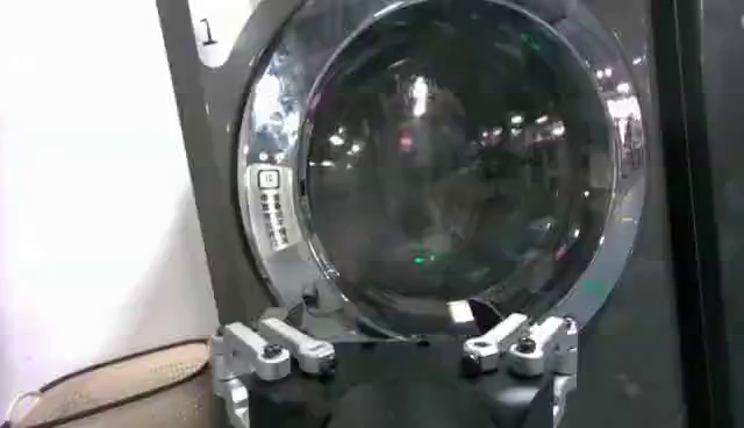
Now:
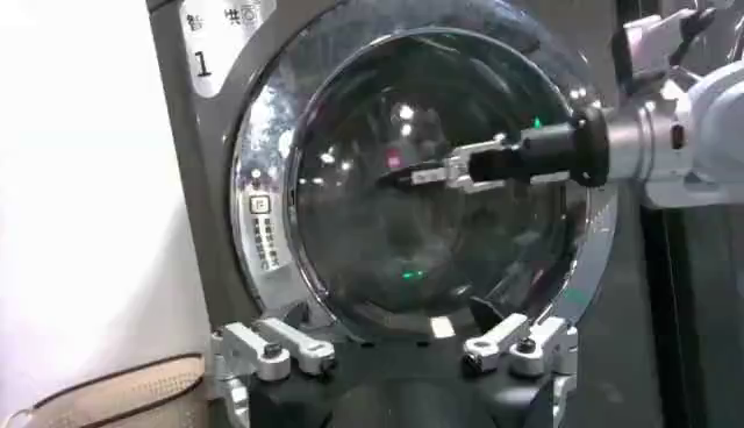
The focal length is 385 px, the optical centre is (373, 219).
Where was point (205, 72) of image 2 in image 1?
[210, 40]
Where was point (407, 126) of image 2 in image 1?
[420, 105]
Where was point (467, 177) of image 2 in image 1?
moved
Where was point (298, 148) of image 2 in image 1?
[308, 123]
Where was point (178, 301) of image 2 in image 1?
[186, 286]
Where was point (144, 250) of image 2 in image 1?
[152, 234]
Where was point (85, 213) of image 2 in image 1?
[93, 196]
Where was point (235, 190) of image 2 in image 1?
[242, 170]
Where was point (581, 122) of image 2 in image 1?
moved
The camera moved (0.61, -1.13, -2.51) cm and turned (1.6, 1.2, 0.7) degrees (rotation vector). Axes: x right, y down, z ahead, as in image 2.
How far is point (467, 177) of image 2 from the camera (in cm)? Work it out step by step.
Same point in image 1: it moved, so can't triangulate
Estimated depth ≈ 32.6 cm
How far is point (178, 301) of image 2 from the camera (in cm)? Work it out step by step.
Same point in image 1: (186, 286)
Lens distortion: small
Without the rotation = (186, 286) rotated by (-1.6, -1.2, -0.7) degrees = (176, 300)
Shift in x = 176 − 178 = -2 px, too small to triangulate
Estimated depth ≈ 125.6 cm
